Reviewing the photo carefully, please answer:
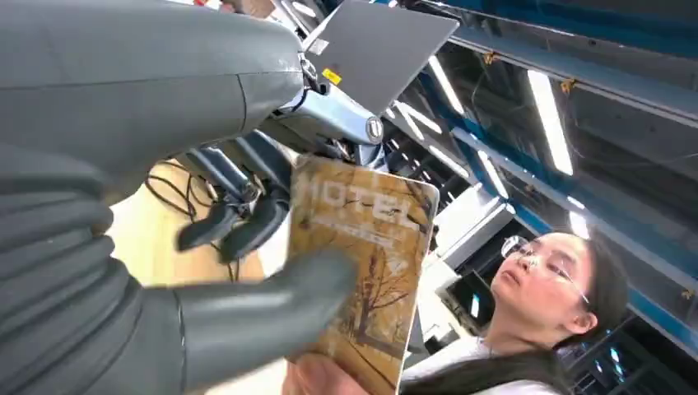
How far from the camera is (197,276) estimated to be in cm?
51.9

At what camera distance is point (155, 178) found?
634 millimetres

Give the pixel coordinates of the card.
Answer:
(371, 256)
